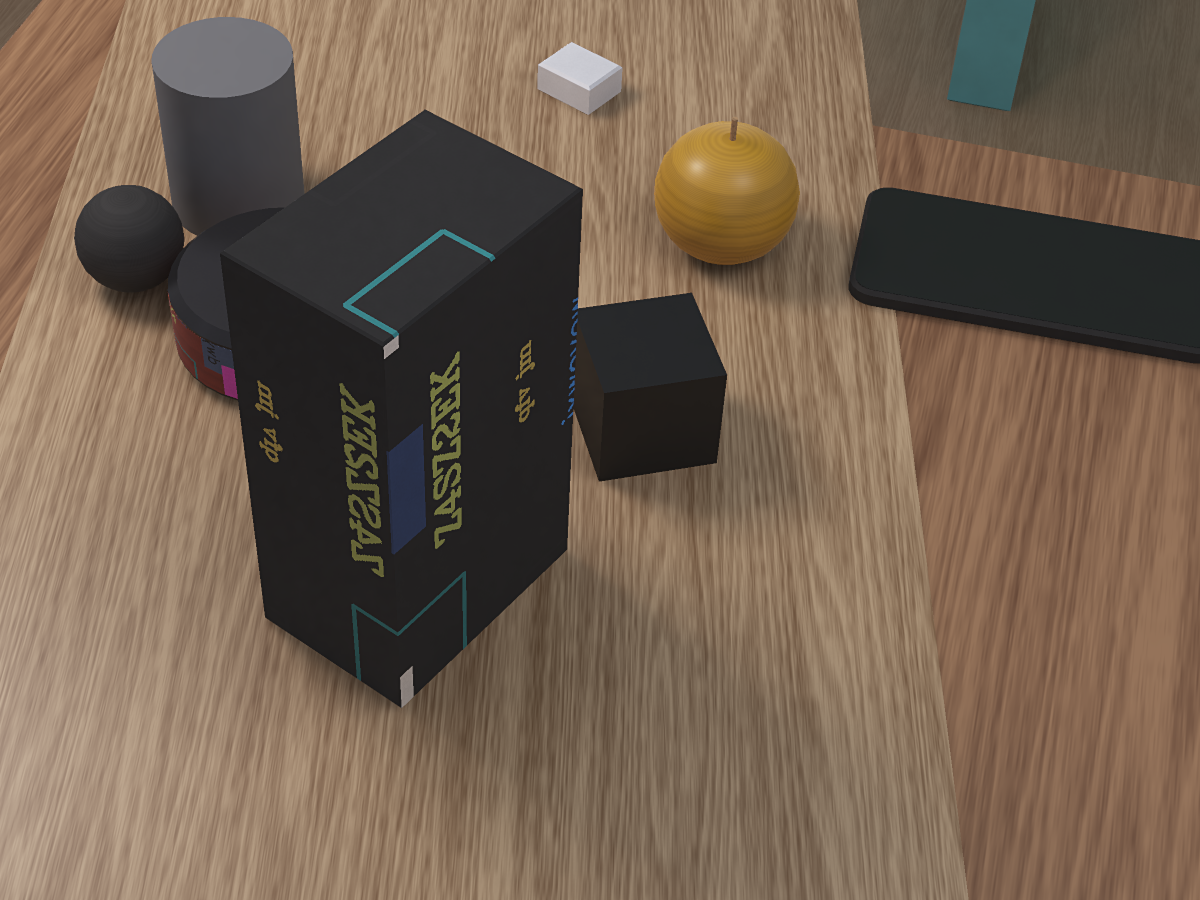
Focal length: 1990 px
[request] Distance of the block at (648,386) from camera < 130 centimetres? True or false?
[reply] true
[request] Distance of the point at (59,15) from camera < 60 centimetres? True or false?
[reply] false
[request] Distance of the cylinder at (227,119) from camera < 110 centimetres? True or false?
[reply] true
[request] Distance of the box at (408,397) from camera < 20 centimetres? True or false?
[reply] false
